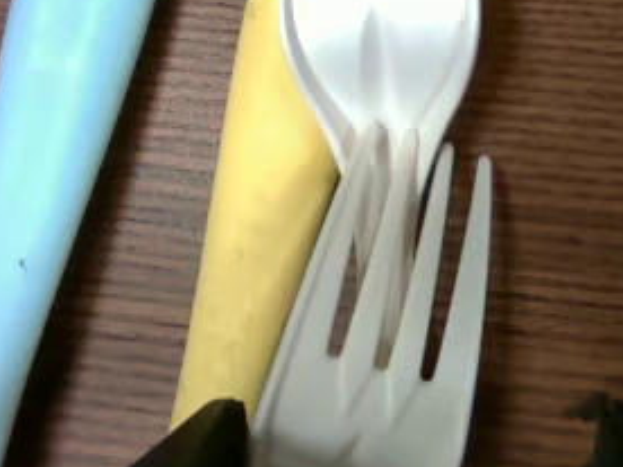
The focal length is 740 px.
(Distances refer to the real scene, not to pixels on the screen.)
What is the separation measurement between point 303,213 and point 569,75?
1.80 inches

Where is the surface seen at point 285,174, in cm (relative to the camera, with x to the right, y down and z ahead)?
(-0.3, -0.9, 10.7)

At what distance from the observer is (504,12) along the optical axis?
109mm

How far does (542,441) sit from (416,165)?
0.152 feet

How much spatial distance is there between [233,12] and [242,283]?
0.043 meters

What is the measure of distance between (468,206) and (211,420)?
4.9cm

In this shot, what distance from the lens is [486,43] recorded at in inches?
4.31

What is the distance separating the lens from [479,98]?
110 mm

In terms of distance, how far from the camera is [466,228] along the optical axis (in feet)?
0.364

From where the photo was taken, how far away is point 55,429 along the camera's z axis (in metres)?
0.127

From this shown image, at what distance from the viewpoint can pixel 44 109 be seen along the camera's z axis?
0.378 feet

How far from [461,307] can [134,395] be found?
54 mm

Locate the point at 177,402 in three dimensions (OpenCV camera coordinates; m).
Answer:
(-0.020, 0.026, 0.119)

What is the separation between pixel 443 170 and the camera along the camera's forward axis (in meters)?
0.109

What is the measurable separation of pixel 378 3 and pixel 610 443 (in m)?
0.065

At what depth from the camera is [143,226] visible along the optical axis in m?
0.122

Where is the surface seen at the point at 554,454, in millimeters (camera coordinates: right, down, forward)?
(37, 34, 110)

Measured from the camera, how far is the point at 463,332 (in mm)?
108
